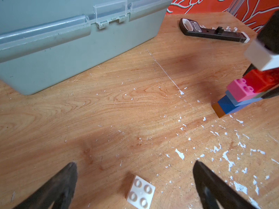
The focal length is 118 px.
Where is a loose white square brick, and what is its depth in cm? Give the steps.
Position in the image: (141, 192)
Edge pixels: (130, 189), (152, 197)
Size in pixels = sqrt((152 - 130)^2 + (197 - 189)^2) = 23 px
True size ≈ 3.3 cm
Depth = focal length * true size / size in pixels = 118 * 3.3 / 23 = 16.9 cm
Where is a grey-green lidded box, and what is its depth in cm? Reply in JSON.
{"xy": [55, 45], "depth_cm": 19.3}
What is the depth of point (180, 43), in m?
0.414
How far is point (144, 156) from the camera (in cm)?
21.1
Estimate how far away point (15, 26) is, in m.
0.156
